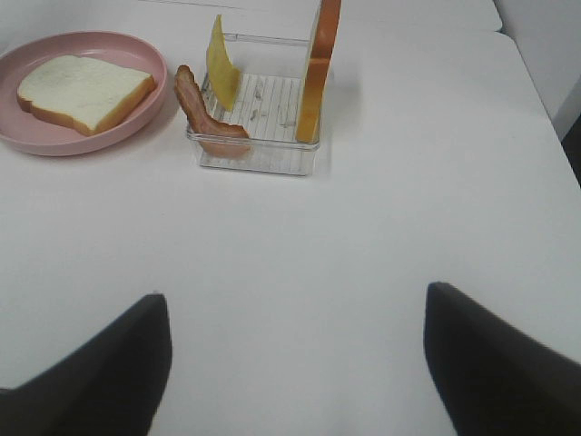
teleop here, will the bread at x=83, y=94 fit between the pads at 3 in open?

No

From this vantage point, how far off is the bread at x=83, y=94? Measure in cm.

~50 cm

